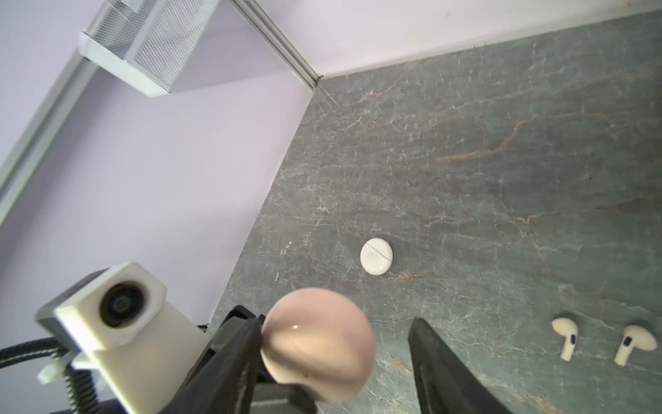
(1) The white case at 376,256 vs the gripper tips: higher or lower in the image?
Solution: higher
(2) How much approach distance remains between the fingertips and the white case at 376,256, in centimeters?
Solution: 20.2
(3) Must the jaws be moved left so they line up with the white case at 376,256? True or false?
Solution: false
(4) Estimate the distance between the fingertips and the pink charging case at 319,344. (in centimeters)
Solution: 0.8
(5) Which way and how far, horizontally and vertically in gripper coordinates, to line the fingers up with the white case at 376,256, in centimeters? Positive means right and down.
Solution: [6.3, 13.2]
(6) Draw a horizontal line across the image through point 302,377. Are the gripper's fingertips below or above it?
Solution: above
